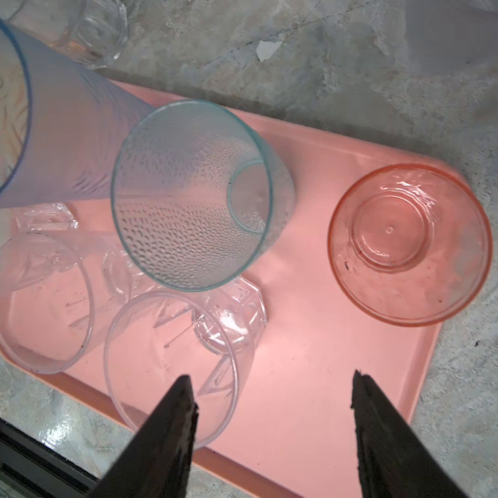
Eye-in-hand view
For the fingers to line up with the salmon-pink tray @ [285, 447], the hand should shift 1.4 centimetres to the right.
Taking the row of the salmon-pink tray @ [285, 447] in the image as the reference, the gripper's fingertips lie above it.
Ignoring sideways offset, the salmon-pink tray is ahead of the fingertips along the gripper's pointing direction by 8.6 centimetres.
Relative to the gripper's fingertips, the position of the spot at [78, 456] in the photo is lower.
